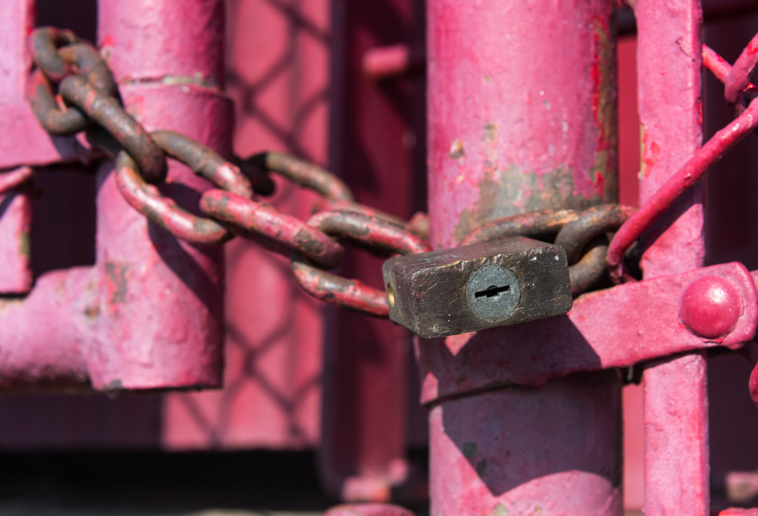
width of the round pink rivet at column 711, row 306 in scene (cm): 2.1
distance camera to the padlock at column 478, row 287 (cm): 33.5
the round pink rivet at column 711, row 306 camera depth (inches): 13.7
